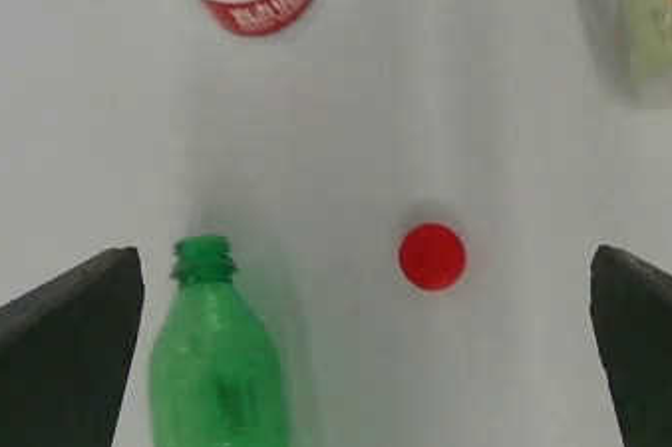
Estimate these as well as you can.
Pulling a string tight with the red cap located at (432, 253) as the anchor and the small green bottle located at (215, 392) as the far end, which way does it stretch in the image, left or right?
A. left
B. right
A
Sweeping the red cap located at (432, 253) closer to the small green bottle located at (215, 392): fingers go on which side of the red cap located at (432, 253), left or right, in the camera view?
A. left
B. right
B
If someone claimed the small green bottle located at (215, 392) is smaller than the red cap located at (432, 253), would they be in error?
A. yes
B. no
A
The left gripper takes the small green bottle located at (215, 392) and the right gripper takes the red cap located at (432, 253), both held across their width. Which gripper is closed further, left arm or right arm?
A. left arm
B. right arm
B
